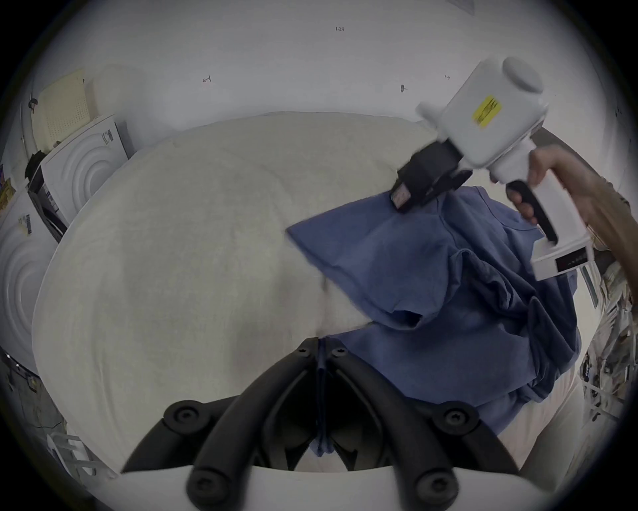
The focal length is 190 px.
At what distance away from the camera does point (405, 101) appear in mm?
719

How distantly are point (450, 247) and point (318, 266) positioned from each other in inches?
5.82

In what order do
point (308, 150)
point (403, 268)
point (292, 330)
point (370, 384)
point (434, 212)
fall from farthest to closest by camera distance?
point (308, 150)
point (434, 212)
point (403, 268)
point (292, 330)
point (370, 384)

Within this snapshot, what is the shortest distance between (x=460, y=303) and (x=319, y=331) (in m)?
0.137

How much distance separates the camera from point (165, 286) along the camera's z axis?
0.160 m

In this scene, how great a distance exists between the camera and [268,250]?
190mm

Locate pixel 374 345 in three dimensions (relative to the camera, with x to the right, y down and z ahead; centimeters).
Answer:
(4.2, 6.8, 13.0)

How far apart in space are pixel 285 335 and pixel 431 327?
0.120m

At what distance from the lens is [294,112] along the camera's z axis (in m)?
0.680

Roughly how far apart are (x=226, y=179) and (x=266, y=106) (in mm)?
765

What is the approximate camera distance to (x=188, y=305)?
0.491 ft

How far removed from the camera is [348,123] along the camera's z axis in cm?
53.3

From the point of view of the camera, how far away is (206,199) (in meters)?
0.247

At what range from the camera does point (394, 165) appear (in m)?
0.320

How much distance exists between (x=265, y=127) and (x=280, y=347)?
0.599 m

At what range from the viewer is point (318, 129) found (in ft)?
1.504

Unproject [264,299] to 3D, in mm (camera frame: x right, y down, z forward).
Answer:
(-48, 38, 158)

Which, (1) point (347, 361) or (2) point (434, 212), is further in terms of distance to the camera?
(2) point (434, 212)

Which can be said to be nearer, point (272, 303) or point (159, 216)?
point (272, 303)

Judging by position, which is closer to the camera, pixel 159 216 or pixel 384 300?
pixel 384 300

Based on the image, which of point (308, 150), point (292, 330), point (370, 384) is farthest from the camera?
point (308, 150)

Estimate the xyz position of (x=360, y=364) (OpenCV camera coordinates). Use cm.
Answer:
(1.9, 4.9, 7.5)

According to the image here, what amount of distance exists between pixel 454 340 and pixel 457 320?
0.019m
